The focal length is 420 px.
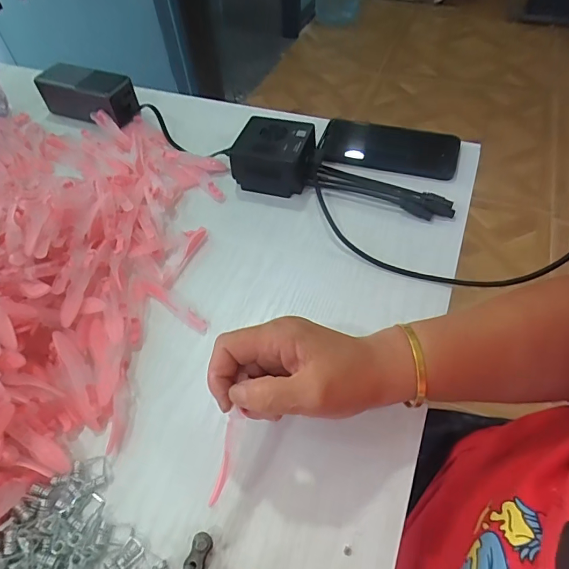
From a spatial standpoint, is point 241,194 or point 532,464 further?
point 241,194

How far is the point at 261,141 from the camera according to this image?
1.473 ft

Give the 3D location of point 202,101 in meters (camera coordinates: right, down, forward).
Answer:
(-0.114, -0.255, 0.588)

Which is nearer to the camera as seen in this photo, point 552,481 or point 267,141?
point 552,481

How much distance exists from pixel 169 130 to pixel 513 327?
17.57 inches

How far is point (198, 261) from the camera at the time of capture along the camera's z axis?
1.350 feet

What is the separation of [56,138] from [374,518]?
21.91 inches

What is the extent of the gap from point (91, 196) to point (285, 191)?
0.664 feet

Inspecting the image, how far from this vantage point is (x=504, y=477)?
0.32 meters

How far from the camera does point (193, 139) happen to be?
1.766 feet

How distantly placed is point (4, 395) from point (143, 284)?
14.5 centimetres

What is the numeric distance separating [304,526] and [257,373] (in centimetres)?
10.2

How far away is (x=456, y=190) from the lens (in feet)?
1.48

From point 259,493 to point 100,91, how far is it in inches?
20.02

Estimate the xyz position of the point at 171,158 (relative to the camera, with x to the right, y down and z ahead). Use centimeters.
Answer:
(-13.2, -14.7, 49.3)

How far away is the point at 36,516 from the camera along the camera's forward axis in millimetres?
274

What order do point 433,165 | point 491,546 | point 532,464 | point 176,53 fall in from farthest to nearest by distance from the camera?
point 176,53 → point 433,165 → point 532,464 → point 491,546

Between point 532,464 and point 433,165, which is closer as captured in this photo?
point 532,464

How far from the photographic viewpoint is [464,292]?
369 millimetres

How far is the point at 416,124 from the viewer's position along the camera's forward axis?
7.503 feet

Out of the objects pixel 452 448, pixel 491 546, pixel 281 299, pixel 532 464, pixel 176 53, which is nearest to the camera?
pixel 491 546

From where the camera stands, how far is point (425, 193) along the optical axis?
444 mm

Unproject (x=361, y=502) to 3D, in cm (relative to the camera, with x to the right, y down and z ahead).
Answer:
(5.1, 14.3, 27.8)
